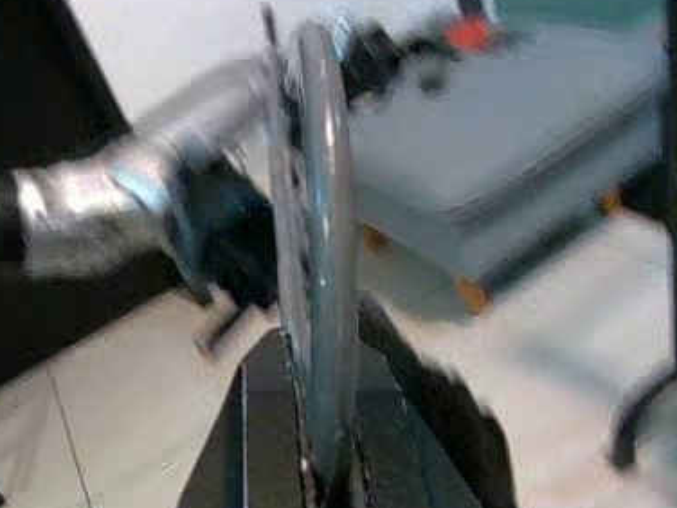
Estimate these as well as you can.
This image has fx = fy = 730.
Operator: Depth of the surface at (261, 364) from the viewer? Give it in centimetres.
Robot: 8.8 centimetres
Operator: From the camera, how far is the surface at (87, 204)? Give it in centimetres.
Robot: 36.4 centimetres
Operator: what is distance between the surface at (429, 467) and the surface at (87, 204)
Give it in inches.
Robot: 12.6 inches
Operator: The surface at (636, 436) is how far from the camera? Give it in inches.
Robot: 37.6 inches
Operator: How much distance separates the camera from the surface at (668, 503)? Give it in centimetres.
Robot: 94.8 centimetres
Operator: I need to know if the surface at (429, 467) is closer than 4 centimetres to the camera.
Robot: nope
